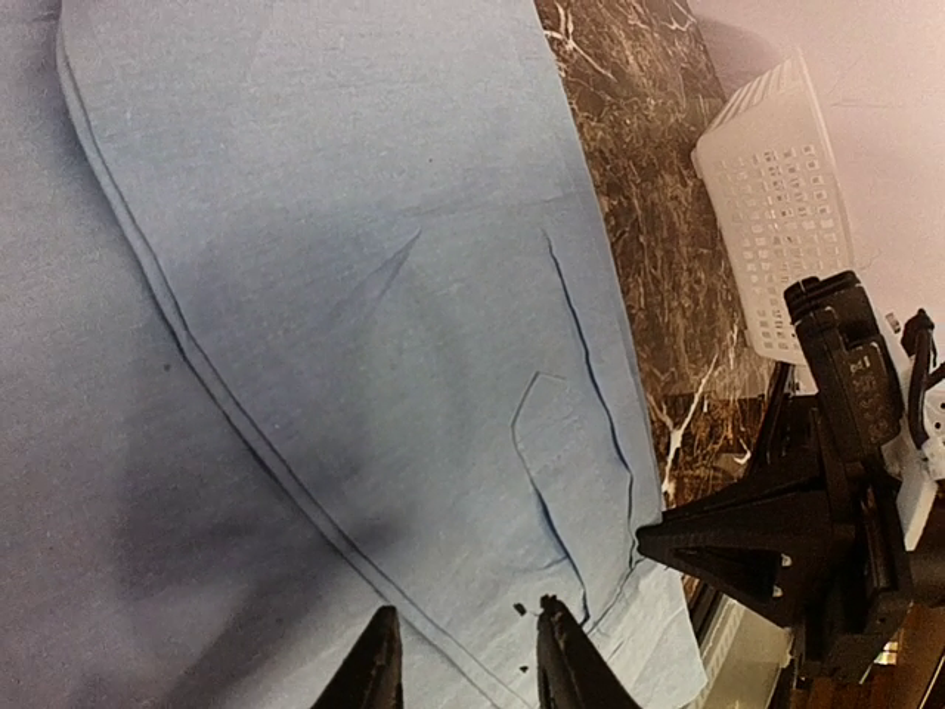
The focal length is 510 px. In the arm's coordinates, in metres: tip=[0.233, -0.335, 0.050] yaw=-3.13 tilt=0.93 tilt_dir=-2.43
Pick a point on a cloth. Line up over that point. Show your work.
Cloth: pixel (402, 325)
Going straight down, the gripper lands at: (371, 586)
Gap right in the picture ≈ 0.009 m
Gap up in the picture ≈ 0.066 m
Picture right, in the arm's axes = (cos(yaw), sin(yaw)) = (cos(-3.13), sin(-3.13)) = (-1.000, -0.012)
Picture up, in the arm's axes = (-sin(yaw), cos(yaw)) = (0.012, -1.000)
Move = gap right × picture right + gap up × picture up = 0.009 × (-1.000, -0.012) + 0.066 × (0.012, -1.000) = (-0.008, -0.066) m
Target = tip + move = (0.233, -0.335) + (-0.008, -0.066) = (0.225, -0.401) m
Length of the move = √((-0.008)² + (-0.066)²) = 0.066 m
Lined up before moving (within 0.02 m)? 0.066 ≥ 0.02, so no
